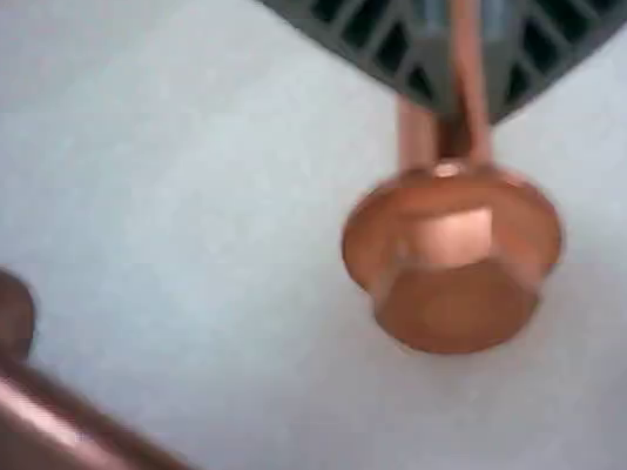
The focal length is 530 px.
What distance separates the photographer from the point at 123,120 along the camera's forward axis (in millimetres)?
149

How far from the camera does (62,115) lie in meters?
0.150

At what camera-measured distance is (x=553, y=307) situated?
6.80 inches

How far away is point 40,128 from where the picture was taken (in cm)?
15.4

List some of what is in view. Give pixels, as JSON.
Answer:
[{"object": "copper bolt", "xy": [453, 250]}]

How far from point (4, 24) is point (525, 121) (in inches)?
5.45

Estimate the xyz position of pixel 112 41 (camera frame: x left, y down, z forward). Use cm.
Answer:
(5.2, -5.0, 13.7)

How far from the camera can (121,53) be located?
13.8cm

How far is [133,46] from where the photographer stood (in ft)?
0.449

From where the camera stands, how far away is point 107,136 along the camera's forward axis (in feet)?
0.502

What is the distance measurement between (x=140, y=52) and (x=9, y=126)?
0.050 meters

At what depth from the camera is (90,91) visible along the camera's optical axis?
0.476ft

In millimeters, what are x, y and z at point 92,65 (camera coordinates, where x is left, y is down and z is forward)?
(59, -46, 141)

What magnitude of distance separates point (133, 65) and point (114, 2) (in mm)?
16
